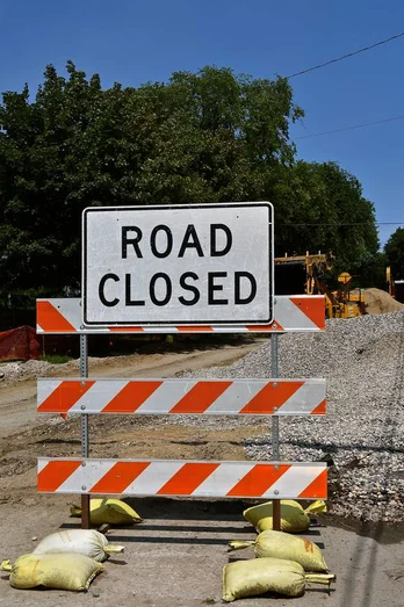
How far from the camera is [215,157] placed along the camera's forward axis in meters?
36.2

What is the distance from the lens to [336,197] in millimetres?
65976

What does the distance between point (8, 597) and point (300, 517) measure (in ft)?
7.22

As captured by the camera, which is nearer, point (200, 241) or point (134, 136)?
point (200, 241)

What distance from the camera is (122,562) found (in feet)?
15.3

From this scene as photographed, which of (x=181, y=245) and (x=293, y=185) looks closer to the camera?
(x=181, y=245)

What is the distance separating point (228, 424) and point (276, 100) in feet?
131

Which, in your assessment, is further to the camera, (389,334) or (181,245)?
(389,334)

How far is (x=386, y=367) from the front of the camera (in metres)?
15.5

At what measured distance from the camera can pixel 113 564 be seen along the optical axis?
4634mm

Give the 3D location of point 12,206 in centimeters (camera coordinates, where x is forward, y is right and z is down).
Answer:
(2326, -640, -329)

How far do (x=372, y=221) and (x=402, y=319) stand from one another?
2200 inches

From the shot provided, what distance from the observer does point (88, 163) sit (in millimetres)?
23508

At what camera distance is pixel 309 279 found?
30.8 meters

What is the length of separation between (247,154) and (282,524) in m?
40.6

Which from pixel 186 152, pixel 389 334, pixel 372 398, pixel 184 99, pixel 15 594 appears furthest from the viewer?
pixel 184 99

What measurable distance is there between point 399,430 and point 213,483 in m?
4.34

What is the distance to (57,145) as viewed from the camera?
940 inches

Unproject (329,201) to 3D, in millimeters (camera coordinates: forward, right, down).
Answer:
(59780, 11098, -8911)

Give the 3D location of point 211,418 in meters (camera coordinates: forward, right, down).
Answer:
(10.57, 0.15, 1.78)

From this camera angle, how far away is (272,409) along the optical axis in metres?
4.89

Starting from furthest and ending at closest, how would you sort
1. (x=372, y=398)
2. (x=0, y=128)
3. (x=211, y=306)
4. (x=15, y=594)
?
(x=0, y=128) → (x=372, y=398) → (x=211, y=306) → (x=15, y=594)

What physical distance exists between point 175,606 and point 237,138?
41537mm
